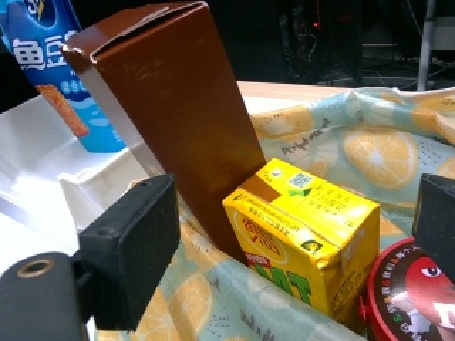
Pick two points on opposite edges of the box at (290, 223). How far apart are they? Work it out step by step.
Actual span ≈ 7.5 cm
Edges: (234, 191), (369, 269)
Span in pixels = sqrt((369 - 234)^2 + (269 - 191)^2) = 156 px
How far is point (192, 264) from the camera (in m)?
0.20
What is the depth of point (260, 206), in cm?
14.1
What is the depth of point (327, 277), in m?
0.12
